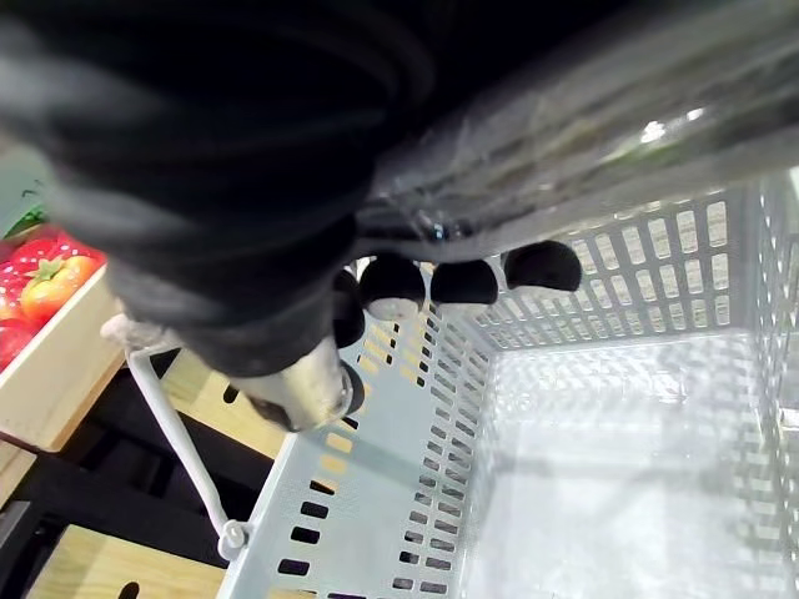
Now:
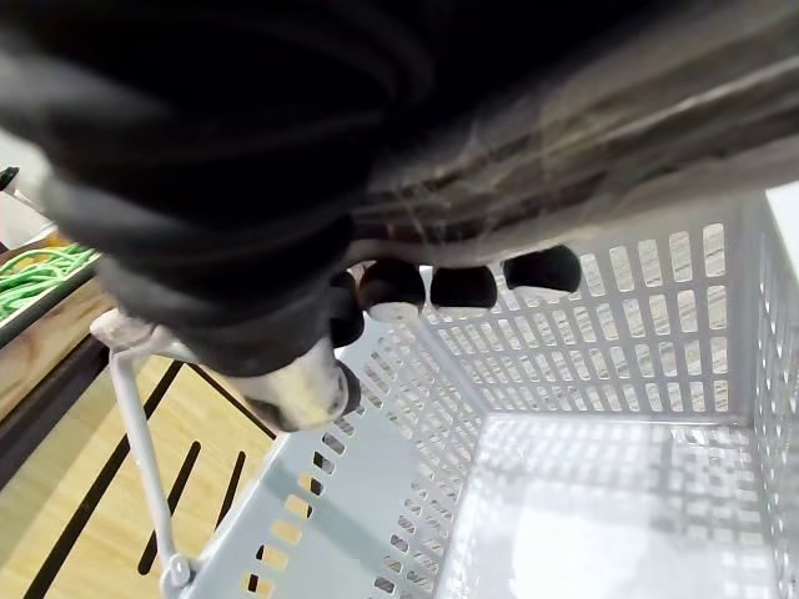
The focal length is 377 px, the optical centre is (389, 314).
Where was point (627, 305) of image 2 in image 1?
[707, 208]
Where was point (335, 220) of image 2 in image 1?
on the gripper
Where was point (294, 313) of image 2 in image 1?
on the gripper
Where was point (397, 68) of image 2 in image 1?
on the gripper
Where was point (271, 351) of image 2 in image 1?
on the gripper
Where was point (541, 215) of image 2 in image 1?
on the gripper
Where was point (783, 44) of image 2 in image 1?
on the gripper
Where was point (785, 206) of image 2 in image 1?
out of view
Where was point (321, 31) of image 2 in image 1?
on the gripper
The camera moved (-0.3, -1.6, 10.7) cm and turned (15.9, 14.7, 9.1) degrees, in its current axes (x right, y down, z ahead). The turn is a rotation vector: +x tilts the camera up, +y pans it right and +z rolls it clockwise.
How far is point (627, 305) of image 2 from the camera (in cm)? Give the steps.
Match in image 1: (707, 208)
Lens distortion: small
Corrected for the turn = (707, 208) rotated by (-15.9, -14.7, -9.1) degrees = (550, 290)
Shift in x = 550 − 627 = -77 px
Pixels from centre = 550 − 389 = 161 px
Depth = (focal length × move right − pixels from centre × move ahead) / shift = (377 × (-0.3) − 161 × 10.7) / (-77) = (-113.1 − 1722.7) / (-77) = -1835.8 / (-77) = 23.8 cm
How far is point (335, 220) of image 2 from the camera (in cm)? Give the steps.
Match in image 1: it moves with the camera, so can't triangulate
Depth ≈ 6.3 cm
